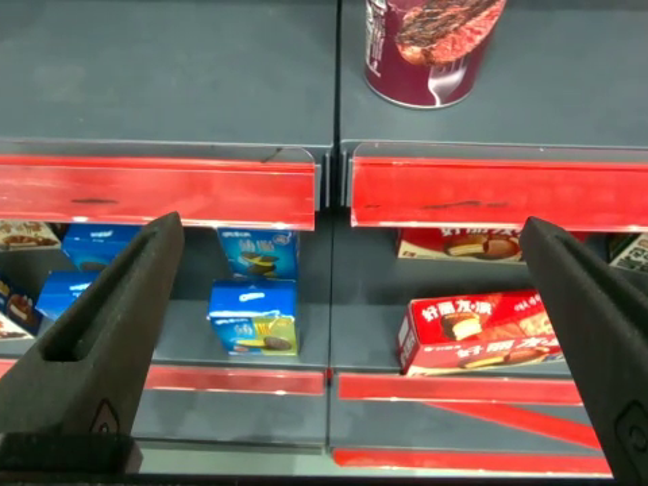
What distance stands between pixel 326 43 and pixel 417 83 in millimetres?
82

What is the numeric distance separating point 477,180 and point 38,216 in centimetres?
25.3

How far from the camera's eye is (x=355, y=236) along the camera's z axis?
2.227 feet

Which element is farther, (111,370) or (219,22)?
(219,22)

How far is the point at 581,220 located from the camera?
25.2 cm

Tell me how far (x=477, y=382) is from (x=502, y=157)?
0.425 metres

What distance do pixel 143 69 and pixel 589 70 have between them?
0.278 m

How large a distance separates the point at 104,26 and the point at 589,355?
341 millimetres

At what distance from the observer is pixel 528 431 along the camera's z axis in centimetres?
85.5

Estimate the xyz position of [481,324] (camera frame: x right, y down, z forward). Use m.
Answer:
(0.177, 0.092, 0.501)

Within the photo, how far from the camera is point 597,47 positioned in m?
0.284

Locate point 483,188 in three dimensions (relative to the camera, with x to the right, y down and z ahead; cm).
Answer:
(8.7, -3.0, 24.2)

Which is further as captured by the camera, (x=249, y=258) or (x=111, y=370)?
(x=249, y=258)

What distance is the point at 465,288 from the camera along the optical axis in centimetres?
63.5

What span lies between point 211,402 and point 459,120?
0.778 m

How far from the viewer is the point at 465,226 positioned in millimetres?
255

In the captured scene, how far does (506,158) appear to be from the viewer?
239 mm

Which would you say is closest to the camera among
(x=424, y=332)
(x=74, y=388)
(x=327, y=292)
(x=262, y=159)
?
(x=74, y=388)

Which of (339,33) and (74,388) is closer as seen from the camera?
(74,388)

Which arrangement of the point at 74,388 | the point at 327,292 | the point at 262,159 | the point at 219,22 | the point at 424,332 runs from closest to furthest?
the point at 74,388
the point at 262,159
the point at 219,22
the point at 424,332
the point at 327,292

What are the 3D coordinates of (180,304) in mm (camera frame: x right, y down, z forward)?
(-200, 85, 613)

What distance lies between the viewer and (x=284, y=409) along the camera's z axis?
849 millimetres

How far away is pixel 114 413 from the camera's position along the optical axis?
8.0cm
